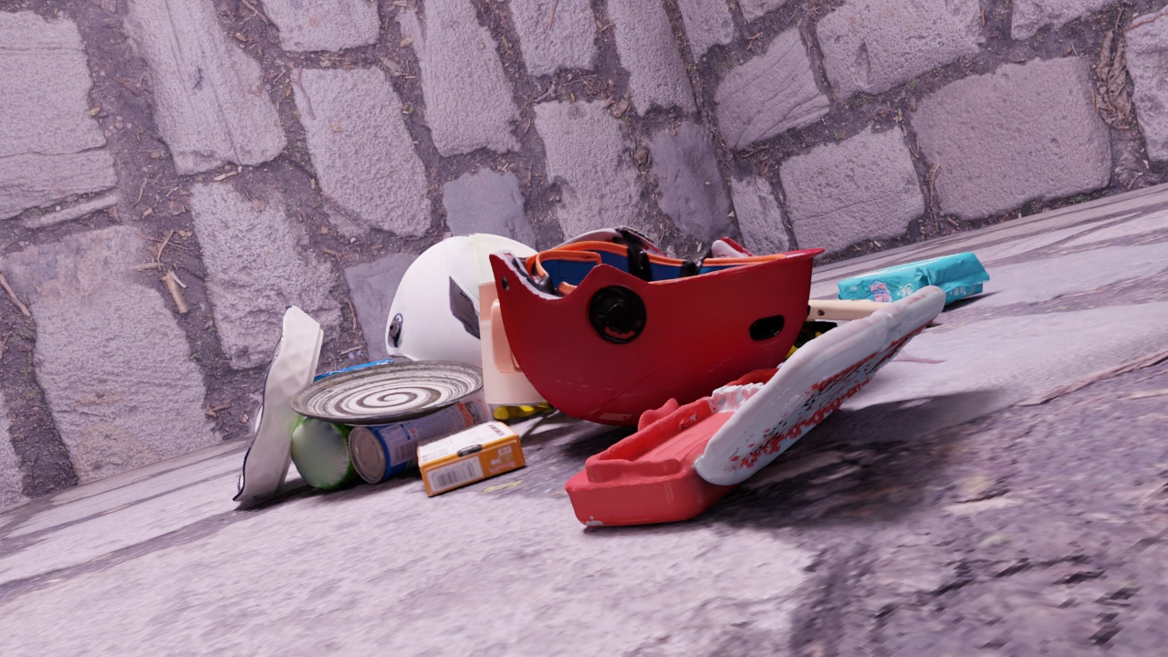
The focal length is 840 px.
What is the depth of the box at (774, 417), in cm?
42.5
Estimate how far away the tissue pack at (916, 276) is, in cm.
88.5
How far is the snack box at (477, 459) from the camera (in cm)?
67.3
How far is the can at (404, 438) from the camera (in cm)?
78.0
